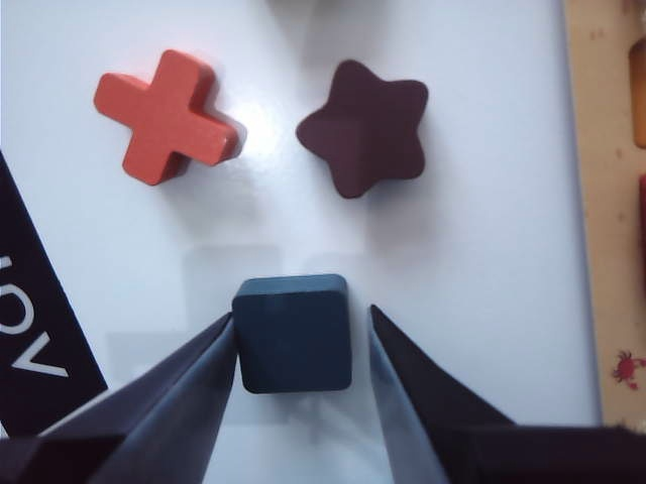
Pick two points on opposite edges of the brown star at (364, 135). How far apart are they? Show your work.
Real size ≈ 3.1 cm
Edges: (344, 198), (383, 80)
Size in pixels = √((383 − 344)² + (198 − 80)²) = 124 px
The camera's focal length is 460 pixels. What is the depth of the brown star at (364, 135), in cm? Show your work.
Distance = focal length × real size / size in pixels = 460 × 3.1 / 124 = 11.5 cm
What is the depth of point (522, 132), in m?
0.128
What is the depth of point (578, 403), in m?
0.151
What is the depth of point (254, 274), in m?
0.147
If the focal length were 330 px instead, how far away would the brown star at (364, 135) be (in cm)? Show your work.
Distance = focal length × real size / size in pixels = 330 × 3.1 / 124 = 8.2 cm
